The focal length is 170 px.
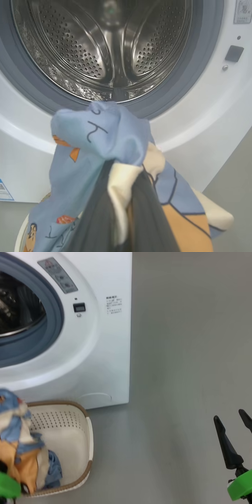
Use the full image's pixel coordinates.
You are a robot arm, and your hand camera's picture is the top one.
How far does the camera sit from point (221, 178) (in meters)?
0.582

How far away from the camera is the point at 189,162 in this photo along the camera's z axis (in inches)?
13.61

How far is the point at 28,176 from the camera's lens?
0.352 metres

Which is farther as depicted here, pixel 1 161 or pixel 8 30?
pixel 1 161

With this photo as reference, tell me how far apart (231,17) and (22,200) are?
53.6 centimetres

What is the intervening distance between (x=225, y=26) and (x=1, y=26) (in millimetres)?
286

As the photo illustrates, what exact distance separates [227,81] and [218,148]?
5.24 inches

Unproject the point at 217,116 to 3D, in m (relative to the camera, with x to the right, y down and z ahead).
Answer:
(0.152, -0.015, 0.280)

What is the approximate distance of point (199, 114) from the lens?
0.948 feet

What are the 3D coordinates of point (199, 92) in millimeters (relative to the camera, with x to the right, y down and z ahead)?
(116, -52, 268)

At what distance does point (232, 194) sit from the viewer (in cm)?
53.7

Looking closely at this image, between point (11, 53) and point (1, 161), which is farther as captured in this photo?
point (1, 161)

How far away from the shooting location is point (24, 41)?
0.277 m

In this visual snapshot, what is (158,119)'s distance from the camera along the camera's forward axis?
0.975 ft

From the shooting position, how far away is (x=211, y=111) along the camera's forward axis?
28.2 cm

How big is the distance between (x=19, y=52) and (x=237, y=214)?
0.651 m
